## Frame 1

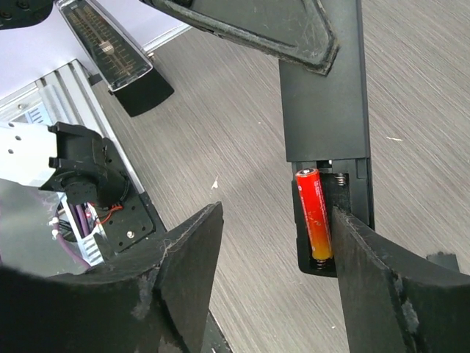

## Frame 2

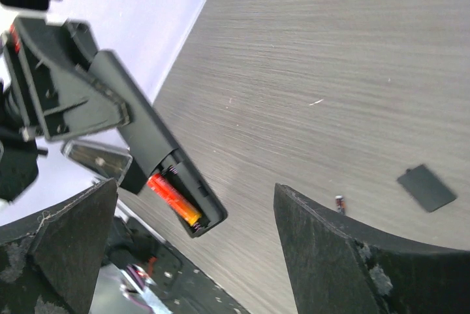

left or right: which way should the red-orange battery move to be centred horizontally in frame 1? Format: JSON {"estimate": "left"}
